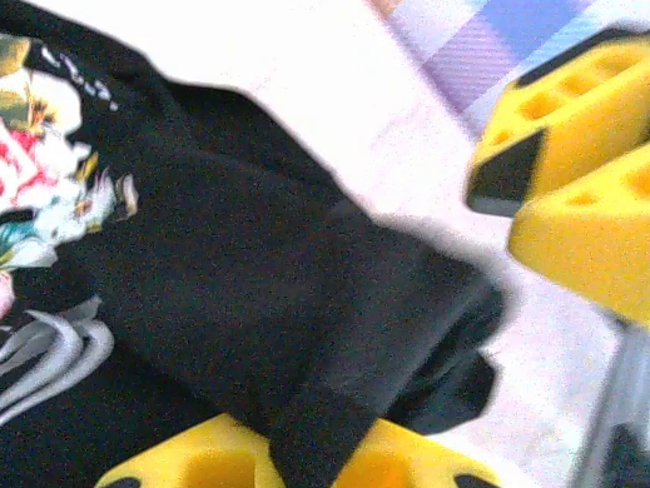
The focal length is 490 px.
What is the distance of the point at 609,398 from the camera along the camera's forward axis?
20.53 inches

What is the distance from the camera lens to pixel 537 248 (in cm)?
11.3

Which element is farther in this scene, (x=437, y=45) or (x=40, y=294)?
(x=437, y=45)

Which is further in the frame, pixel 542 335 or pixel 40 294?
pixel 542 335

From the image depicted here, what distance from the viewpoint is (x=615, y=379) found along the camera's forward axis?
1.795ft

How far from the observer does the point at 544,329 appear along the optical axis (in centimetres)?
51.2

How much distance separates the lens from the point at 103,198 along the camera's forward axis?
0.231m

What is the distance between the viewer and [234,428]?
7.8 cm

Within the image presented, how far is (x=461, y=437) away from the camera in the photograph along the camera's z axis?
0.371 m

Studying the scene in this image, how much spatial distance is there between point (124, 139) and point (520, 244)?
8.42 inches

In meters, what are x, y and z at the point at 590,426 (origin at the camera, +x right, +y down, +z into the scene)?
(0.248, 0.171, 0.478)

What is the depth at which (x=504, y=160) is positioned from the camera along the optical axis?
13.1 centimetres

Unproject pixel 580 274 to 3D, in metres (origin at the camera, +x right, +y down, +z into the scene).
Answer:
(0.056, 0.007, 0.111)

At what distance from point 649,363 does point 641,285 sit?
617mm

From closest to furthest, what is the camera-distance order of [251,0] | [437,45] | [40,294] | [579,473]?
[40,294], [579,473], [251,0], [437,45]

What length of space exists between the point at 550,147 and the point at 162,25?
14.07 inches

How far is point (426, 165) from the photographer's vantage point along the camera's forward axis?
1.740 ft

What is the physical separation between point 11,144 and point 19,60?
47 mm

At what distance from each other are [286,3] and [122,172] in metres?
0.360

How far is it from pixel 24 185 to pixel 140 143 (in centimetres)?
7.0

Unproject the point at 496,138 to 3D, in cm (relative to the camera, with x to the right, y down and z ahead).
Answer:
(4.6, -2.8, 13.4)

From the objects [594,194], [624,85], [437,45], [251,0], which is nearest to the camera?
[594,194]

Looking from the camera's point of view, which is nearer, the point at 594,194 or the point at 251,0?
the point at 594,194
